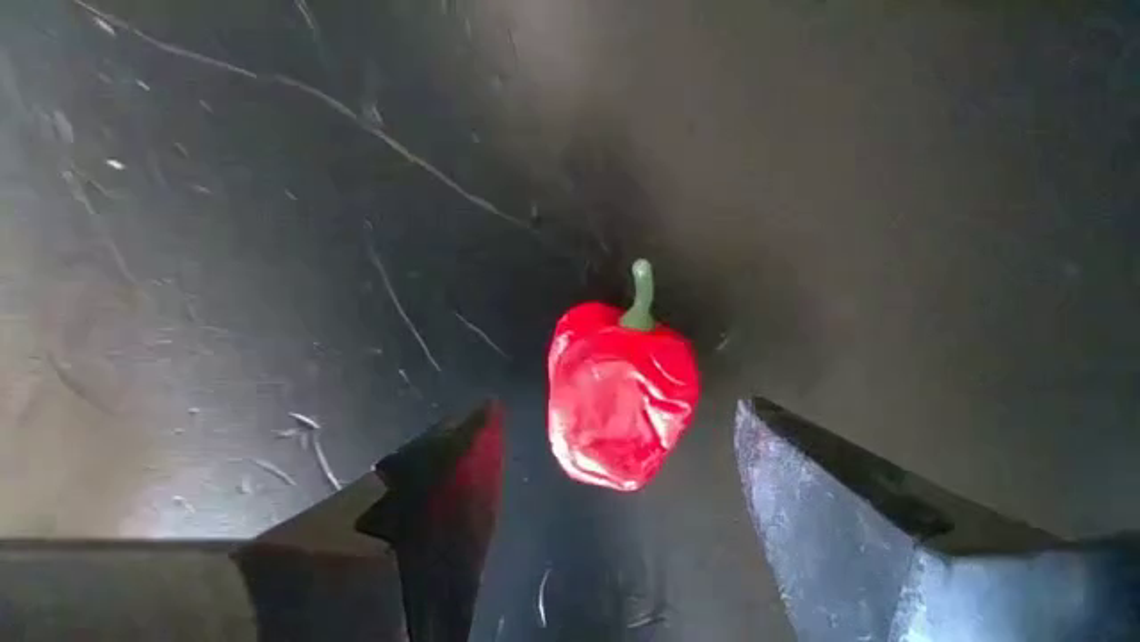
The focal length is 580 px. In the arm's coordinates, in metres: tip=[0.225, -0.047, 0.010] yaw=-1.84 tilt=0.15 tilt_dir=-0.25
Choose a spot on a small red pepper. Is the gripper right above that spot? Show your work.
Small red pepper: pixel (620, 393)
Where the gripper would land: (627, 426)
Gap right in the image ≈ -0.002 m
Gap up in the image ≈ 0.012 m
Image right, in the arm's axes = (cos(yaw), sin(yaw)) = (cos(-1.84), sin(-1.84)) = (-0.266, -0.964)
Image up, in the arm's axes = (-sin(yaw), cos(yaw)) = (0.964, -0.266)
Move = gap right × image right + gap up × image up = -0.002 × (-0.266, -0.964) + 0.012 × (0.964, -0.266) = (0.012, -0.001) m
New position = tip + move = (0.225, -0.047) + (0.012, -0.001) = (0.237, -0.048) m
Length of the move = √(0.012² + (-0.001)²) = 0.012 m
Lined up (within 0.02 m)? 0.012 < 0.02, so yes
